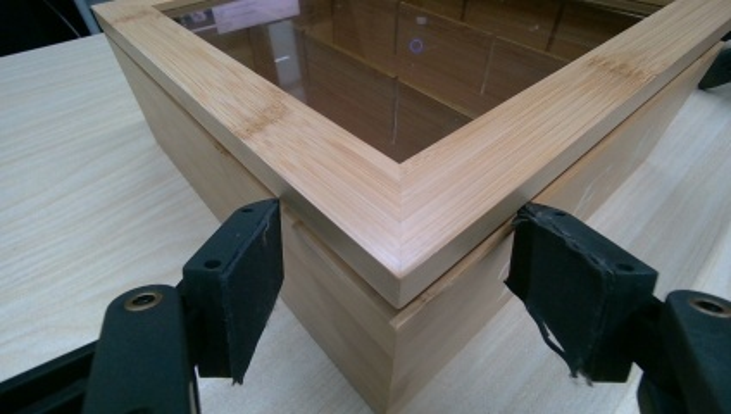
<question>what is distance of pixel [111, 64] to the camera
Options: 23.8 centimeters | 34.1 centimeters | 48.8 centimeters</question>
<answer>34.1 centimeters</answer>
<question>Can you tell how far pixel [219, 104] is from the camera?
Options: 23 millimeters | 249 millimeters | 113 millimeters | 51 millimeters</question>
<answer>113 millimeters</answer>
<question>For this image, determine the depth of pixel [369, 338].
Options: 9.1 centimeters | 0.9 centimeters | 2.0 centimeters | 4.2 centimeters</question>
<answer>9.1 centimeters</answer>
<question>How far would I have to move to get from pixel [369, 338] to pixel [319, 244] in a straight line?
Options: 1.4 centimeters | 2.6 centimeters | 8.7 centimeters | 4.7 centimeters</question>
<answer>2.6 centimeters</answer>
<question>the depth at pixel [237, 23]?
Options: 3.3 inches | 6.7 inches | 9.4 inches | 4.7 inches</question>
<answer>9.4 inches</answer>
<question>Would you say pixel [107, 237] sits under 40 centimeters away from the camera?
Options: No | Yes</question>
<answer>Yes</answer>
